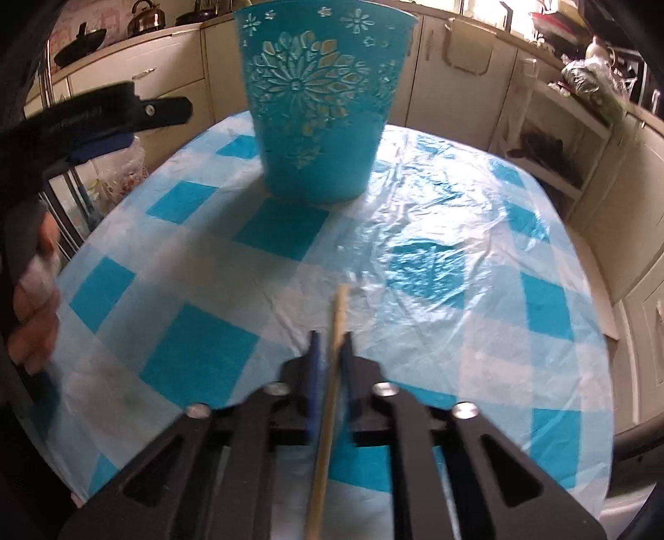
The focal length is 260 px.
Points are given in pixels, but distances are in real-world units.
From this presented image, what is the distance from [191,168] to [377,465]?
30.8cm

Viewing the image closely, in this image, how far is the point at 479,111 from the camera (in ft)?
2.38

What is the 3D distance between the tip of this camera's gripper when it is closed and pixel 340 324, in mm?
15

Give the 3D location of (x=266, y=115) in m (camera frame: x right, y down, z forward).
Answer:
(-0.045, -0.112, 0.145)

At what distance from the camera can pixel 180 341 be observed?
0.409 feet

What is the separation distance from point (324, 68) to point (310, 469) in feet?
0.68

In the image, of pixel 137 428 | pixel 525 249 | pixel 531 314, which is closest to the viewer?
pixel 137 428

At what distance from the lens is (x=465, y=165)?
274 millimetres

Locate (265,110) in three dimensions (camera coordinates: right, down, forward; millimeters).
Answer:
(-46, -115, 143)

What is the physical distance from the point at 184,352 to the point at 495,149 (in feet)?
3.75

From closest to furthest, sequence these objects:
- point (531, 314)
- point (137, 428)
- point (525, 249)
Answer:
point (137, 428) → point (531, 314) → point (525, 249)

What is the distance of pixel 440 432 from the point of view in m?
0.07

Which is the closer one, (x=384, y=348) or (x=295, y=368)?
(x=295, y=368)

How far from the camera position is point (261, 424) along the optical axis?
0.06 meters

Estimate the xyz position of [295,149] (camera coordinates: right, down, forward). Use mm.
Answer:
(-26, -91, 162)

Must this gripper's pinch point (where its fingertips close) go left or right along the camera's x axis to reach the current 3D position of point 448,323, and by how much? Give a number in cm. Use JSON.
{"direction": "right", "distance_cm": 7.0}

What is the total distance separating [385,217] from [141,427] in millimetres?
222

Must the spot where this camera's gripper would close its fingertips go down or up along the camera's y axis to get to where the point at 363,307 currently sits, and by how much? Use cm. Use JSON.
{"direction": "up", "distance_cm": 2.0}

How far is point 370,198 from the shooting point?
21.2 centimetres

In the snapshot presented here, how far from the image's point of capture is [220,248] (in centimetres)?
17.0

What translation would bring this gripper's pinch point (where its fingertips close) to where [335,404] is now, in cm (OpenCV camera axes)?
(0.0, 2.4, -1.7)

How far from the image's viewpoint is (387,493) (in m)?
0.08

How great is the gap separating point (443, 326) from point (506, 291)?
2.72 inches

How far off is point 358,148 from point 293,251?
90mm

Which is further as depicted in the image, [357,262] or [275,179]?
[275,179]

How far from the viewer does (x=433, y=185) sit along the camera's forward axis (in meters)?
0.23

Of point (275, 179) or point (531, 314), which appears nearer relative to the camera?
point (531, 314)
